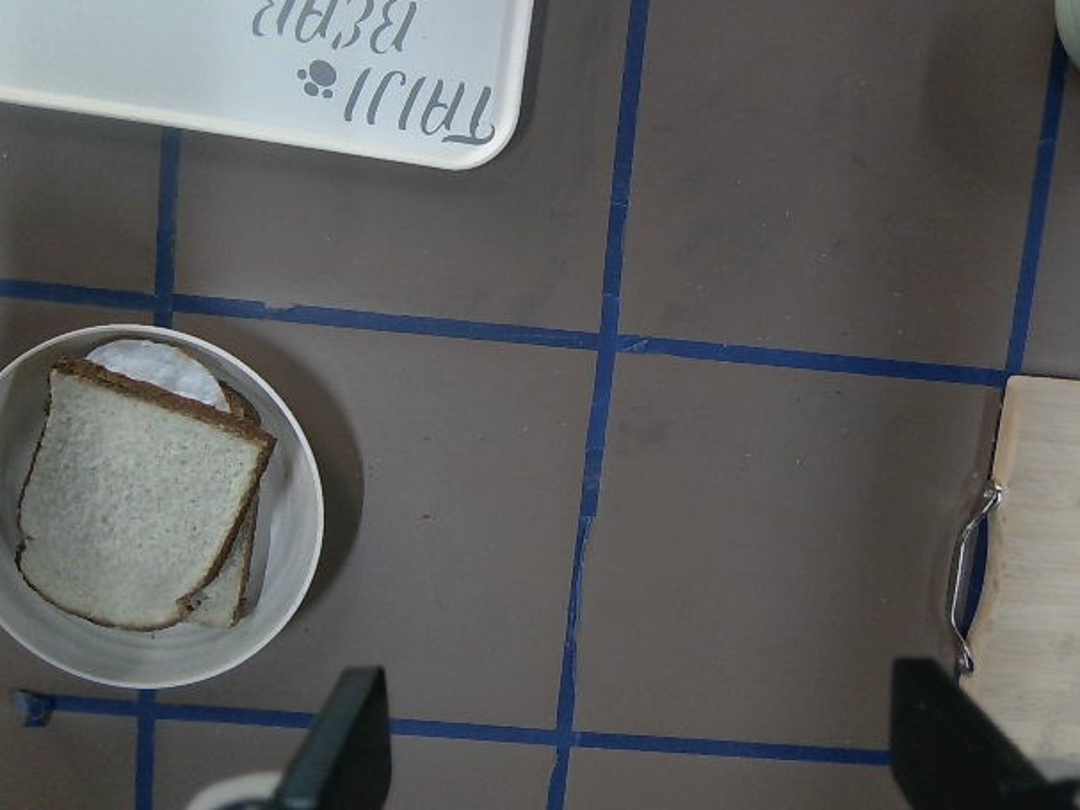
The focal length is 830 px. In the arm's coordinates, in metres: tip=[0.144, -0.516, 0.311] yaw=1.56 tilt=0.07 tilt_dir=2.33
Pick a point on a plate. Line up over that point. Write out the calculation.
Plate: at (184, 654)
Where the gripper would land: (569, 451)
Error right in the image ~ -0.219 m
Error up in the image ~ -0.109 m
Image right, in the arm's axes = (cos(yaw), sin(yaw)) = (cos(1.56), sin(1.56)) = (0.011, 1.000)
Image up, in the arm's axes = (-sin(yaw), cos(yaw)) = (-1.000, 0.011)
Move = error right * image right + error up * image up = -0.219 * (0.011, 1.000) + (-0.109) * (-1.000, 0.011) = (0.107, -0.220) m
Target = tip + move = (0.144, -0.516) + (0.107, -0.220) = (0.251, -0.736) m
Distance to move = sqrt(0.107**2 + (-0.220)**2) = 0.245 m
Lined up before moving (within 0.02 m)? 0.245 >= 0.02, so no
